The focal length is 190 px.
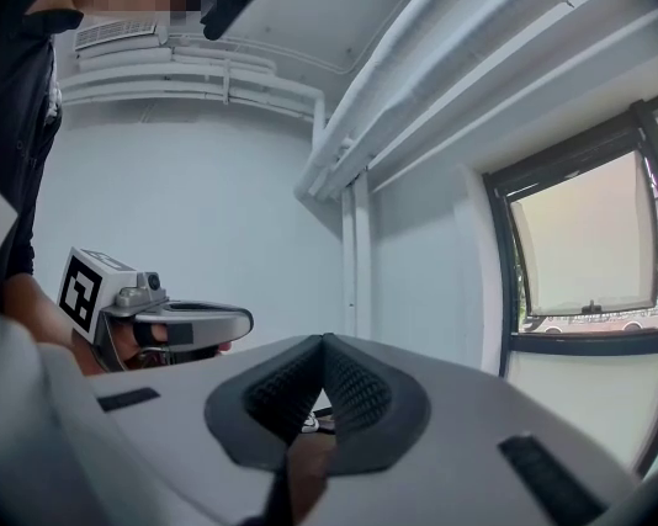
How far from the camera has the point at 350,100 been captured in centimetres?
63.3

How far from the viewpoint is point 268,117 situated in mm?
1488

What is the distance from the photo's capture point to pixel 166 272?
3.587 ft

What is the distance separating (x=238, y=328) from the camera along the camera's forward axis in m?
0.18

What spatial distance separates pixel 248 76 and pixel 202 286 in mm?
1634

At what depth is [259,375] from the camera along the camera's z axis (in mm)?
64

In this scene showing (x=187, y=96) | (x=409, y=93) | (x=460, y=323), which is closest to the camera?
(x=409, y=93)

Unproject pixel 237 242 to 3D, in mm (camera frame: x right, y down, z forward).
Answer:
(-699, -152, 1319)

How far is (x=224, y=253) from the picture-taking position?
50.28 inches

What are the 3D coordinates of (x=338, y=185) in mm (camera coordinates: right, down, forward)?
(73, -582, 1324)

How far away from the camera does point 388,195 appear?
125.0 centimetres

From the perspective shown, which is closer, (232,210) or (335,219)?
(232,210)

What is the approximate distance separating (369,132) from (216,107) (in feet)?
5.24

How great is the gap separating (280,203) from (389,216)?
2.917 feet

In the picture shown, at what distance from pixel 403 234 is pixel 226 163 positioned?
1.51 m

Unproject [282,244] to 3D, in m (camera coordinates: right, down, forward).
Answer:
(-0.372, -0.147, 1.465)

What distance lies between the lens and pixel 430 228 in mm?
943

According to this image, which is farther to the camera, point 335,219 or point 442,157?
point 335,219

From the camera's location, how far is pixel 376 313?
1332mm

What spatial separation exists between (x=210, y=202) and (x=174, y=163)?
507 mm

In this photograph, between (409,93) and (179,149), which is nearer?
(409,93)

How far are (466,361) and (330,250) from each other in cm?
124.8

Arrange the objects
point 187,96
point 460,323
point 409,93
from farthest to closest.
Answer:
point 187,96 → point 460,323 → point 409,93
